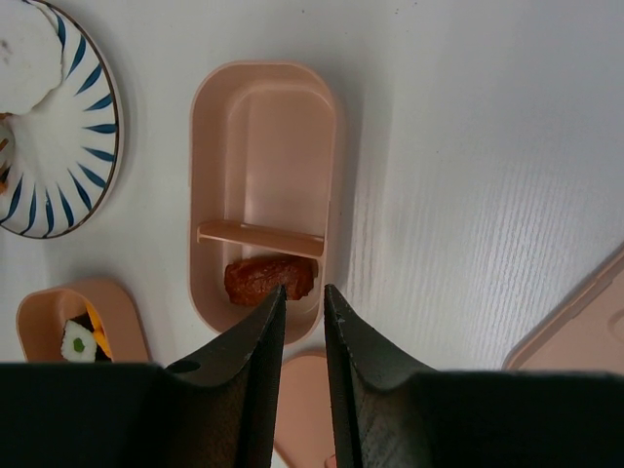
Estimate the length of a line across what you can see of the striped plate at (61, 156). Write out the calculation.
Actual size ~ 18.2 cm
Edges: (45, 238), (83, 31)
Apparent size = sqrt((83 - 45)**2 + (238 - 31)**2) = 210 px
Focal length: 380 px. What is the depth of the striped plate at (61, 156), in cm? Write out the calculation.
Depth = focal length * actual size / apparent size = 380 * 18.2 / 210 = 32.9 cm
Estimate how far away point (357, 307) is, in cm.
28.7
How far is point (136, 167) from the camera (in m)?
0.32
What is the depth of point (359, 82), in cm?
25.8
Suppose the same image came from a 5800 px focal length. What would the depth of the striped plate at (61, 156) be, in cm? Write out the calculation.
Depth = focal length * actual size / apparent size = 5800 * 18.2 / 210 = 502.7 cm
